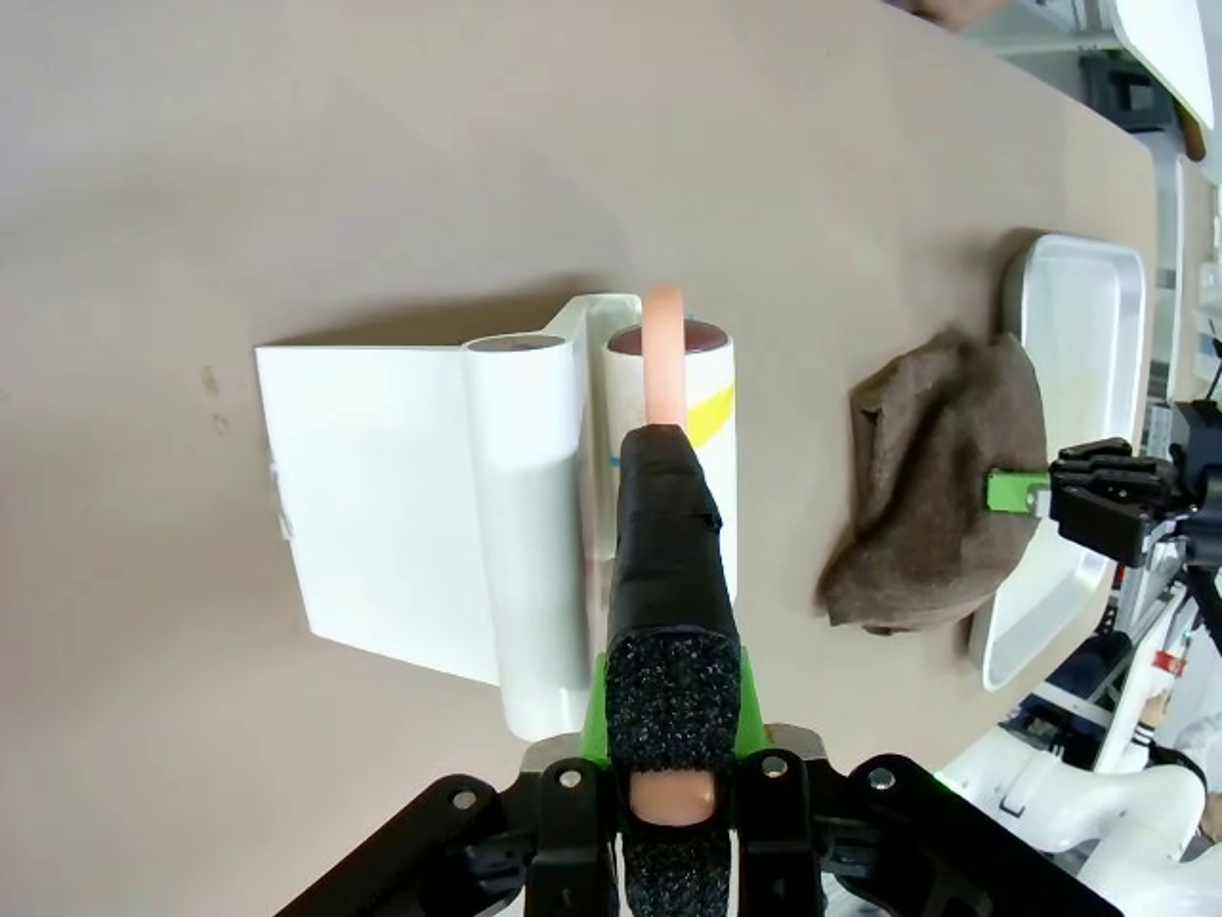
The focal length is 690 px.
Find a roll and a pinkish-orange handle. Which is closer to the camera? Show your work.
Roll: pixel (524, 386), depth ≈ 15.0 cm
Pinkish-orange handle: pixel (663, 348), depth ≈ 17.6 cm
Depths: 15.0 < 17.6
Answer: roll
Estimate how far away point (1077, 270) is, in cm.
47.1
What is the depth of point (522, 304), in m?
0.245
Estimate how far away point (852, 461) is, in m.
0.361
